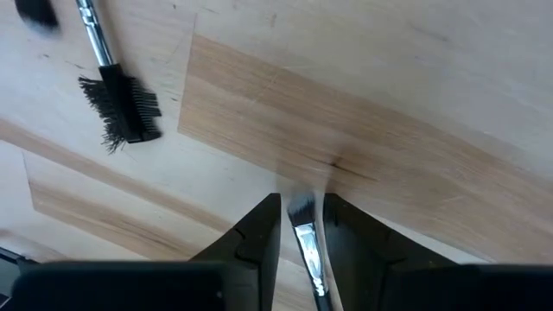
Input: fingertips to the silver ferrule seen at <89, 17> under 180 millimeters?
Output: Yes
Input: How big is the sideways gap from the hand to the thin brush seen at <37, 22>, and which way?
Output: I'd say 89 millimeters to the left.
